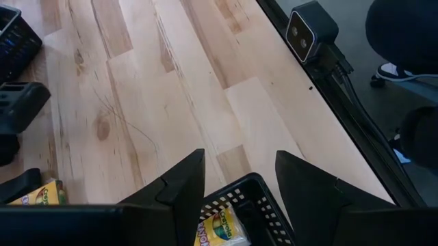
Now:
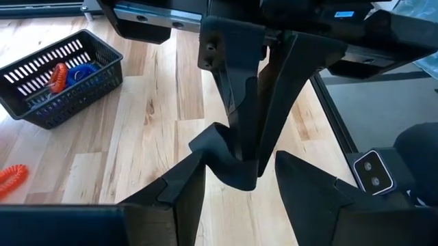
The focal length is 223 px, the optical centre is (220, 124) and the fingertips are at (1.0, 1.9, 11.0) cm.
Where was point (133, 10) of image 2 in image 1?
out of view
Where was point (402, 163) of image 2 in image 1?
[323, 13]
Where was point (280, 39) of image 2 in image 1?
out of view
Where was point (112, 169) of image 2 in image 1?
[60, 125]
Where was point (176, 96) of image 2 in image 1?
[101, 38]
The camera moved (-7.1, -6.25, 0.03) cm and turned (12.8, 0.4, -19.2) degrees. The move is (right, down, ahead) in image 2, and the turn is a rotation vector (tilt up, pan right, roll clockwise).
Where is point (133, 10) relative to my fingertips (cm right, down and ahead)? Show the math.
Same point in image 1: out of view, so can't triangulate
Depth by eye: about 11.9 cm
Right of the camera = (x - centre x) * depth / focal length = (133 - 220) * 11.9 / 223 = -4.6 cm
Down from the camera = (y - centre y) * depth / focal length = (10 - 124) * 11.9 / 223 = -6.1 cm
From the fingertips = (right, down, depth) - fingertips = (-4.6, -6.1, 11.9) - (1.0, 1.9, 11.0) = (-5.6, -8.0, 0.9) cm
Between the fingers? no
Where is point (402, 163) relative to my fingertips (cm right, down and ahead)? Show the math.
Same point in image 1: (323, 13)
Lens distortion: small
With the camera's turn undone = (323, 13) rotated by (-12.8, -0.4, 19.2) degrees = (336, 105)
Shift in x = 336 - 402 = -66 px
Pixels from centre = 336 - 220 = 116 px
Depth = (focal length * move right - pixels from centre * move ahead) / shift = (223 * (-7.1) - 116 * 0.03) / (-66) = (-1583.3 - 3.48) / (-66) = -1586.78 / (-66) = 24.0 cm
Right of the camera: about 20.0 cm
Down from the camera: about 4.3 cm
From the fingertips = (right, down, depth) - fingertips = (20.0, 4.3, 24.0) - (1.0, 1.9, 11.0) = (19.0, 2.4, 13.0) cm
Between the fingers? no
